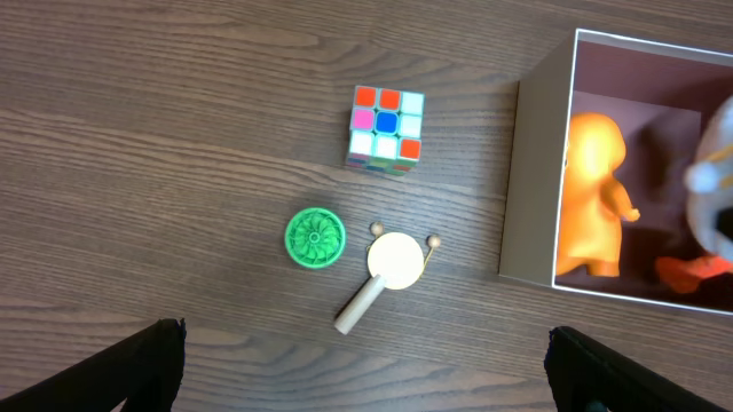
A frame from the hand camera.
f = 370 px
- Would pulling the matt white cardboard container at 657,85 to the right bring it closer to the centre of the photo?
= no
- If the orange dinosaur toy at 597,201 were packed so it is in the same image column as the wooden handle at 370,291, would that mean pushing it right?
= no
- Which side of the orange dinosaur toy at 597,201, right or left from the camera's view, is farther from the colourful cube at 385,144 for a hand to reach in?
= right
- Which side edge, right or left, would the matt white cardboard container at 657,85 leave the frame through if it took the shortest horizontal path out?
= right
